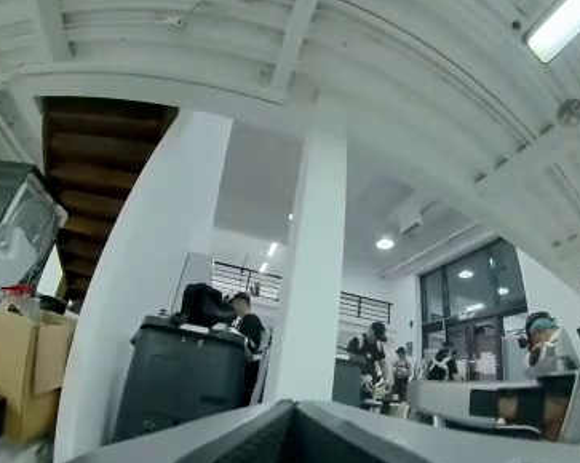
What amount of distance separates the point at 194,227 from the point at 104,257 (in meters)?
1.546

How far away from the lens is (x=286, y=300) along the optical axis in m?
0.908

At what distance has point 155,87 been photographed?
1.407 metres

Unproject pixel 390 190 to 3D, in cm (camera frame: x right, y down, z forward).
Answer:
(193.7, -84.1, 456.2)

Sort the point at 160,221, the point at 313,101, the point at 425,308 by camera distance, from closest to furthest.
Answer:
the point at 160,221, the point at 313,101, the point at 425,308

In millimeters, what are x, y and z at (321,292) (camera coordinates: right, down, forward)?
(125, 237, 908)

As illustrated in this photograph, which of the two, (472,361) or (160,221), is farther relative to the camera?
(472,361)

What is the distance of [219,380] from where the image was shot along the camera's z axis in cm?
90.9

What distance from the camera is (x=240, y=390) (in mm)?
963

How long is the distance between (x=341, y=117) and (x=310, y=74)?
1.154 ft

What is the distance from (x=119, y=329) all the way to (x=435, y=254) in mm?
6620

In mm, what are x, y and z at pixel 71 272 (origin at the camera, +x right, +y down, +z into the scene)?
(-2722, 361, 2381)

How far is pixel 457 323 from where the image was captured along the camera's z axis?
507.2cm

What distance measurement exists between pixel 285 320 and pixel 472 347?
20.149ft

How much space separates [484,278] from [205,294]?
643.5cm

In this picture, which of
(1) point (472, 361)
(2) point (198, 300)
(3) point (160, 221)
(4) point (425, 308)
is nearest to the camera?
(2) point (198, 300)

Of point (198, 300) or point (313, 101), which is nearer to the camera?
point (198, 300)

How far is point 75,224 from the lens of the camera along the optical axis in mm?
1999

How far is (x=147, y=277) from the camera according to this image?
4.370 feet

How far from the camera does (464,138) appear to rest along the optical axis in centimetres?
165.7

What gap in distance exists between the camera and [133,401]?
29.45 inches

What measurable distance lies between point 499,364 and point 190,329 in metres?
6.182

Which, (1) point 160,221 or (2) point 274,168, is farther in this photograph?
(2) point 274,168
